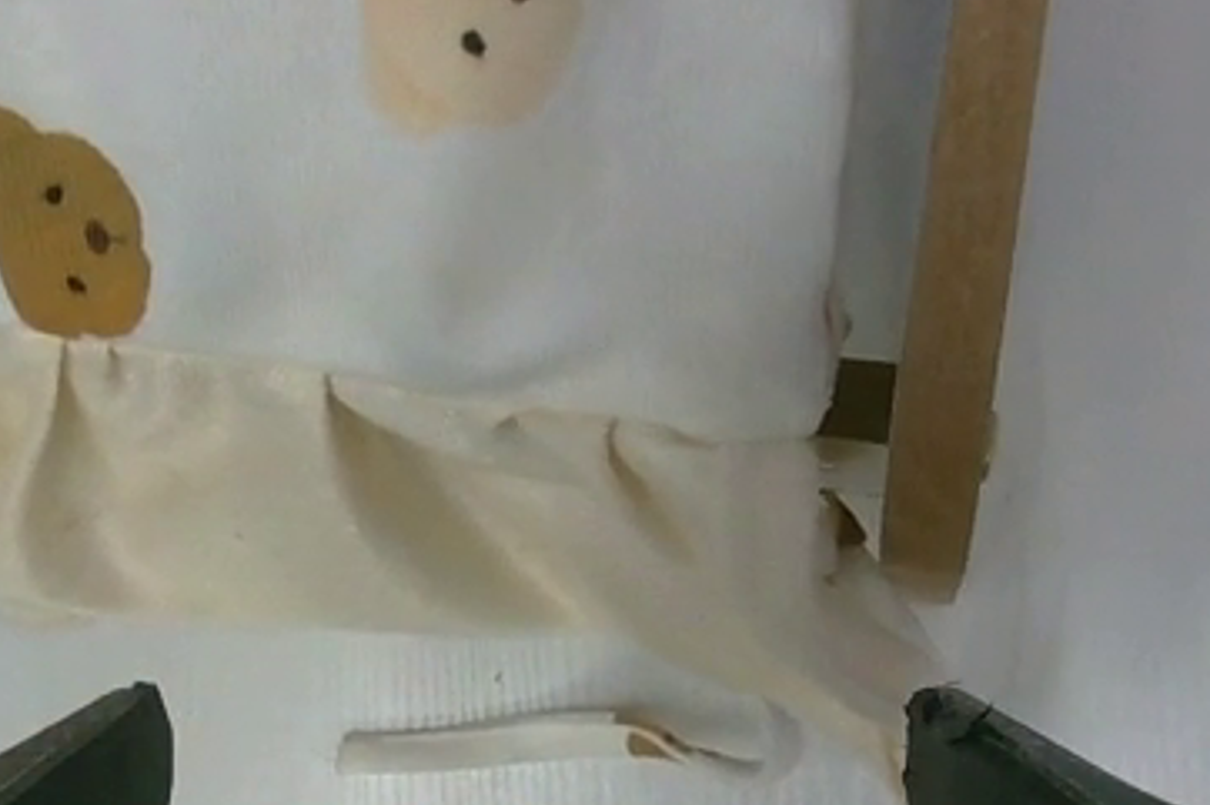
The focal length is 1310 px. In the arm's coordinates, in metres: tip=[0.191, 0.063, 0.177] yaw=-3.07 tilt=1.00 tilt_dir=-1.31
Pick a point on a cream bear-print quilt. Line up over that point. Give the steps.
Cream bear-print quilt: pixel (185, 128)
Spot straight below the gripper: (746, 692)
Gap right in the picture ≈ -0.052 m
Gap up in the picture ≈ 0.079 m
Picture right, in the arm's axes = (cos(yaw), sin(yaw)) = (cos(-3.07), sin(-3.07)) = (-0.997, -0.072)
Picture up, in the arm's axes = (-sin(yaw), cos(yaw)) = (0.072, -0.997)
Move = gap right * picture right + gap up * picture up = -0.052 * (-0.997, -0.072) + 0.079 * (0.072, -0.997) = (0.058, -0.075) m
New position = tip + move = (0.191, 0.063) + (0.058, -0.075) = (0.249, -0.012) m
Distance to move = sqrt(0.058^2 + (-0.075)^2) = 0.095 m
Already lined up (within 0.02 m)? 0.095 >= 0.02, so no
